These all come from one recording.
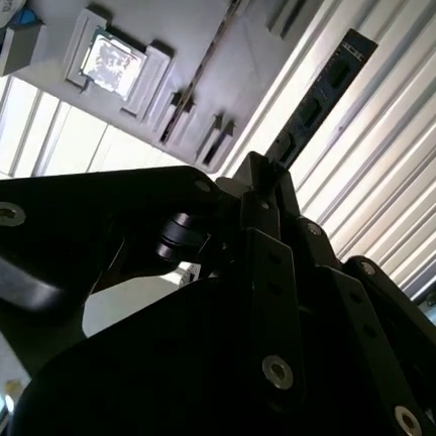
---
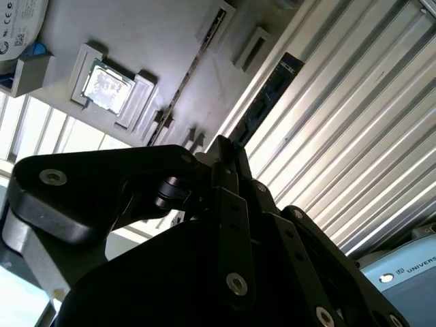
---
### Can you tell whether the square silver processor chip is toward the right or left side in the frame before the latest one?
left

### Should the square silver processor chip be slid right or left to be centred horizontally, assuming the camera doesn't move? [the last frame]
right

